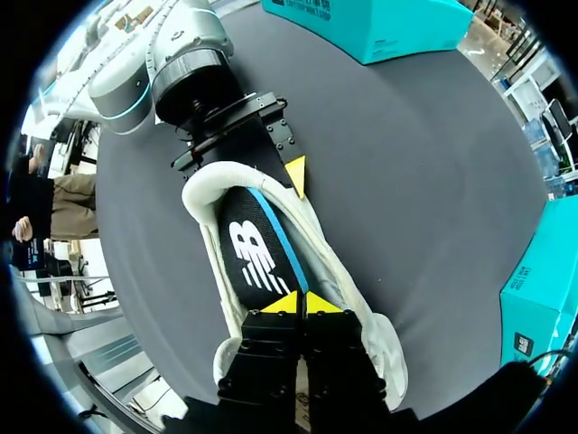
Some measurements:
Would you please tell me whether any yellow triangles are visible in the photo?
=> Yes, there are yellow triangles visible on the grippers.
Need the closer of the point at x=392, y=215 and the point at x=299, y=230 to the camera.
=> point at x=299, y=230
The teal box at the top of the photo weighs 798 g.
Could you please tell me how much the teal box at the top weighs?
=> The teal box at the top weighs 798 g.
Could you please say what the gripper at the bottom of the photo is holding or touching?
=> The gripper appears to be touching a light-coloured shoe.
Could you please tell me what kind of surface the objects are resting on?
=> A dark grey, rounded tabletop.
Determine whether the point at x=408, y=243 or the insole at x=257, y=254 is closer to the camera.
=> insole at x=257, y=254
